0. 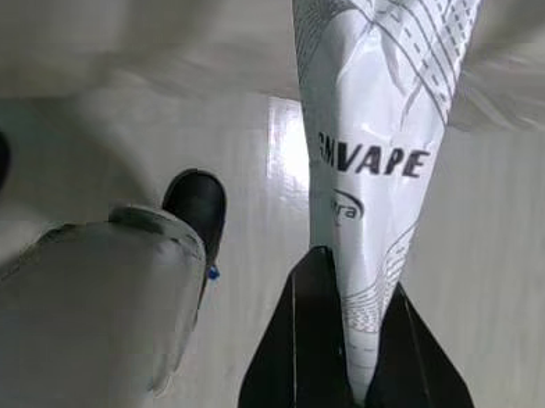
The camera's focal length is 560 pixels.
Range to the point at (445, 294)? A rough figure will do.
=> 72 cm.
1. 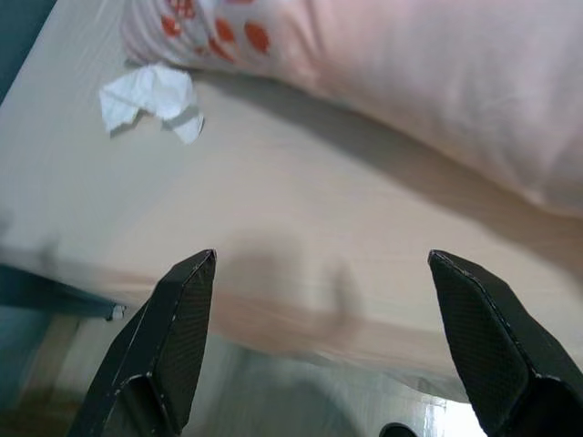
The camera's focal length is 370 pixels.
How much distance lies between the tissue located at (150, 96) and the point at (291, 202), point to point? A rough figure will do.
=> 21 cm.
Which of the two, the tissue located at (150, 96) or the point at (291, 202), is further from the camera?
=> The tissue located at (150, 96).
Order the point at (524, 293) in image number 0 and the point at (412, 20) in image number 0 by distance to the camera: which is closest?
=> The point at (412, 20) in image number 0.
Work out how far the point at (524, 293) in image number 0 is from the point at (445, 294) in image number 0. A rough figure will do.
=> 11 cm.
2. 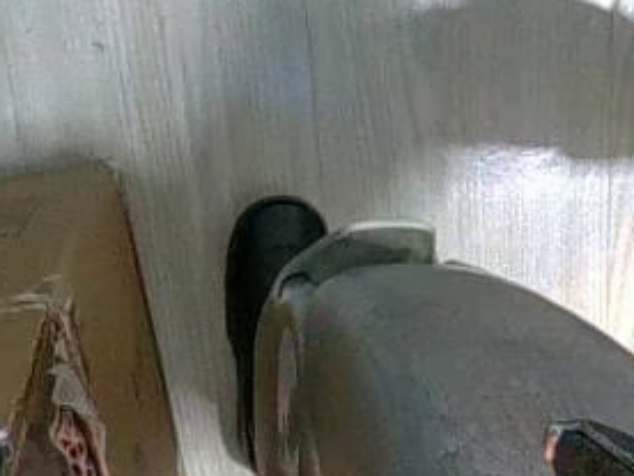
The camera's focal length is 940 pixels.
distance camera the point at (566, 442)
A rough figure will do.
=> 11 cm.
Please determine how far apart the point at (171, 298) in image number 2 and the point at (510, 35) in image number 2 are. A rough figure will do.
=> 27 cm.
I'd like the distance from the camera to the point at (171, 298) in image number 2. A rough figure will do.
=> 63 cm.
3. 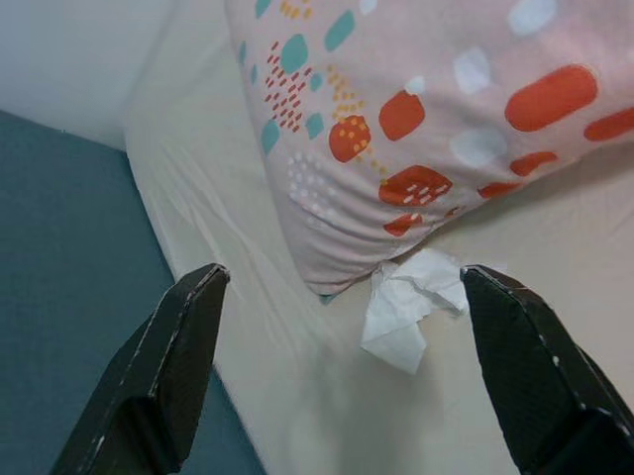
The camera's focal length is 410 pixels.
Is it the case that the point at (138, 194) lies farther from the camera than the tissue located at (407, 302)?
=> Yep.
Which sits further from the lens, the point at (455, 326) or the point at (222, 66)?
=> The point at (222, 66).
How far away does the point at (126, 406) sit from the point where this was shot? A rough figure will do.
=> 6 cm.
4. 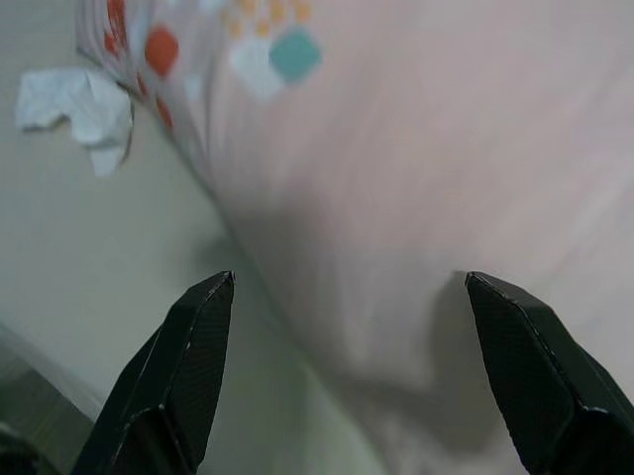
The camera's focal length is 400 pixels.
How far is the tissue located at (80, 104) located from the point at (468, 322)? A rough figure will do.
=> 38 cm.
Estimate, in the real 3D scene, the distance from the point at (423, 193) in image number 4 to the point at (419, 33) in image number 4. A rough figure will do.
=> 7 cm.
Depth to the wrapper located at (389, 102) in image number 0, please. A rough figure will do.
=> 7 cm.
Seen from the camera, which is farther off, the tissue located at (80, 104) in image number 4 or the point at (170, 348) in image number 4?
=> The tissue located at (80, 104) in image number 4.
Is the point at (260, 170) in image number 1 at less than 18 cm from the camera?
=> Nope.
